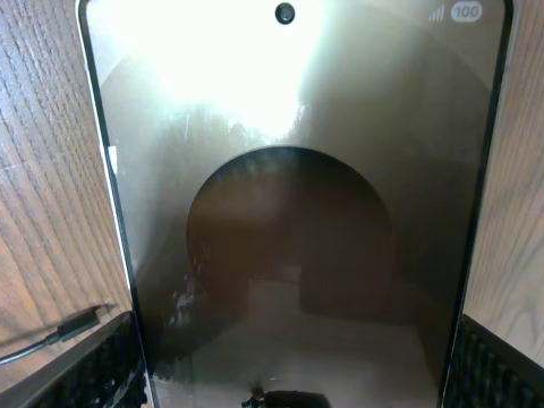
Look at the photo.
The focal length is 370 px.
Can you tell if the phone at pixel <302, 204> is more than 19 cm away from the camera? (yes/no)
No.
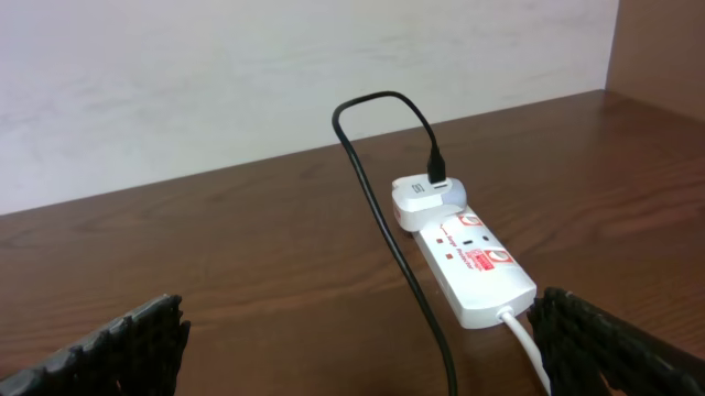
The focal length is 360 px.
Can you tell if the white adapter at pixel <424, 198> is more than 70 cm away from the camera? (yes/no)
No.
